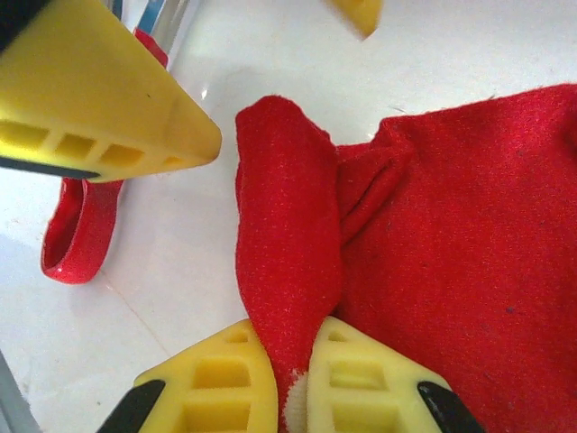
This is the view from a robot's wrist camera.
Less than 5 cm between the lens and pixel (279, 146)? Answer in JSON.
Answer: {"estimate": false}
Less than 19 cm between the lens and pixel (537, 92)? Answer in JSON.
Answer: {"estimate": true}
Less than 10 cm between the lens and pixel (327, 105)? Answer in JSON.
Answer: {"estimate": false}
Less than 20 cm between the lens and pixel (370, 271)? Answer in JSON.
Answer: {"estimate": true}
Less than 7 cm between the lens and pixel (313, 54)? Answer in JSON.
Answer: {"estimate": false}
